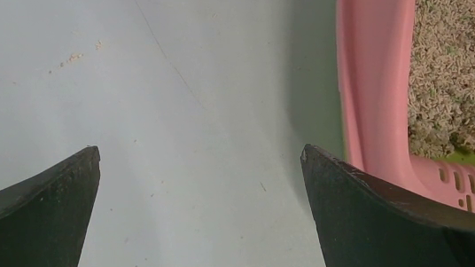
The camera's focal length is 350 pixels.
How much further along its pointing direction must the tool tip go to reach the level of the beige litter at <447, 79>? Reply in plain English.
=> 0.180 m along the approach axis.
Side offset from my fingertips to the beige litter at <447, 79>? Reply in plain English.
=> 0.264 m right or so.
